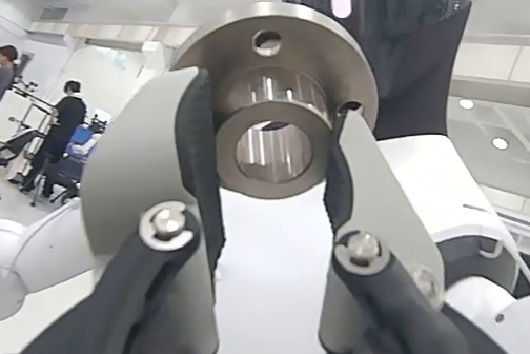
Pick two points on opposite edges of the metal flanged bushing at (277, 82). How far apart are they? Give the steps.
Physical size ≈ 4.9 cm
Opposite edges: (248, 8), (318, 182)
Size in pixels = √((318 − 248)² + (182 − 8)²) = 188 px
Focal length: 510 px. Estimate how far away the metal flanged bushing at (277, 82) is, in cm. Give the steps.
Depth = focal length × physical size / size in pixels = 510 × 4.9 / 188 = 13.3 cm
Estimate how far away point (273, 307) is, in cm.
31.9
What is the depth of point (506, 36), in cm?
640.0
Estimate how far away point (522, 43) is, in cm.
633.6
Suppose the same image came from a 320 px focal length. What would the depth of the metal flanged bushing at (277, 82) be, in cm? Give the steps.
Depth = focal length × physical size / size in pixels = 320 × 4.9 / 188 = 8.3 cm
